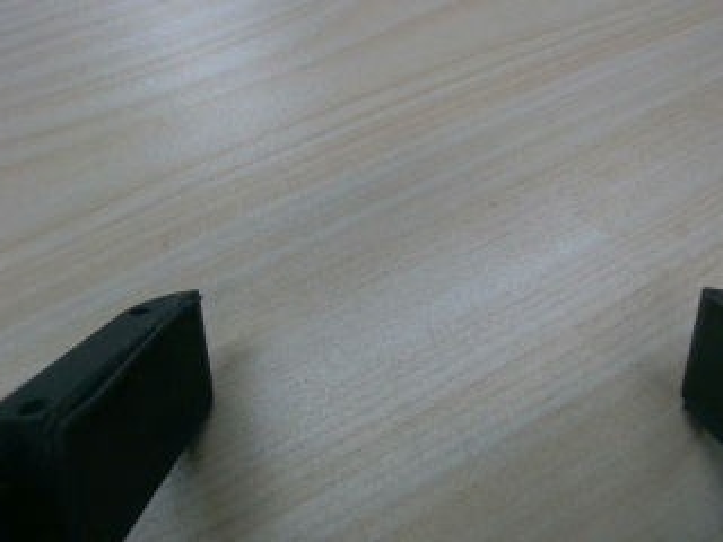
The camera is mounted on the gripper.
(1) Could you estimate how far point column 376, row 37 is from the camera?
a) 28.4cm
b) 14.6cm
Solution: b)
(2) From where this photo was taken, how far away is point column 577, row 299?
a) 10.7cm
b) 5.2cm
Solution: a)
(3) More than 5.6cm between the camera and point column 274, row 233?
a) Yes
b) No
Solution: a)
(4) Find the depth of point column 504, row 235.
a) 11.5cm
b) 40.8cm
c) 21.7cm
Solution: a)
